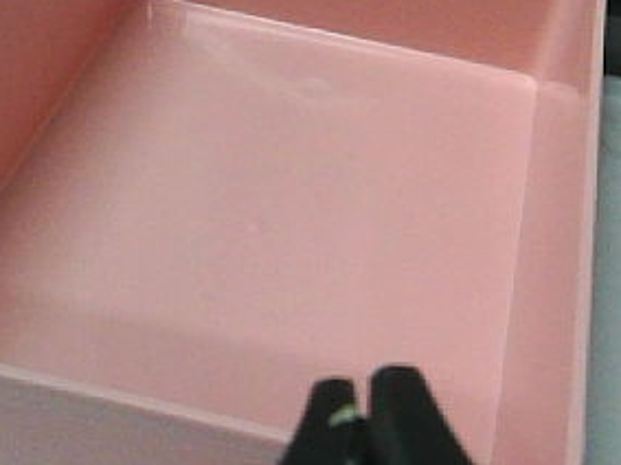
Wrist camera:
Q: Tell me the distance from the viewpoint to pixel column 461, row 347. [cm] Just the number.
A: 42.2
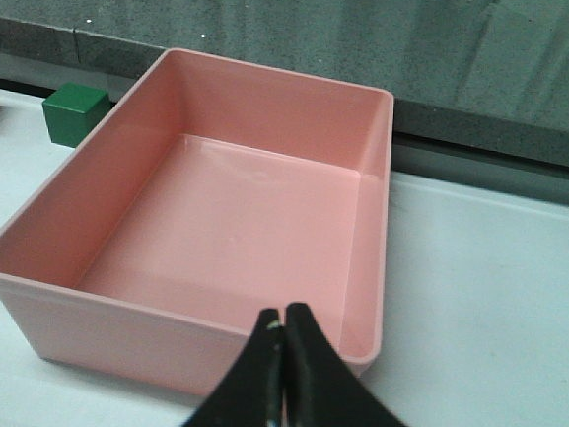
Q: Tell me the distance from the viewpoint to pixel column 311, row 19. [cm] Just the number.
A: 64.0
